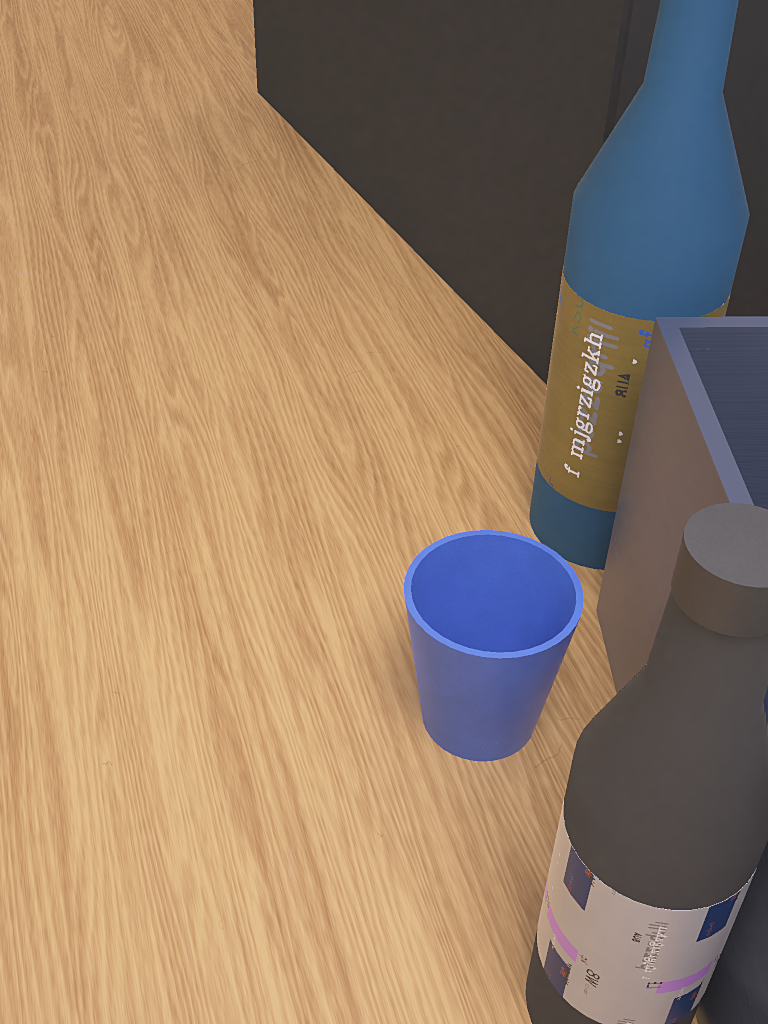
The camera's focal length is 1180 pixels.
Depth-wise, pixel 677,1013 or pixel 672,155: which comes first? pixel 677,1013
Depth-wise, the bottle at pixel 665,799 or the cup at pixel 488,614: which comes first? bottle
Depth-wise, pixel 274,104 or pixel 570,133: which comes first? pixel 570,133
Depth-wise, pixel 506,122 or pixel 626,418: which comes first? pixel 626,418
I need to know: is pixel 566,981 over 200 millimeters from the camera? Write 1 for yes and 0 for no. 1
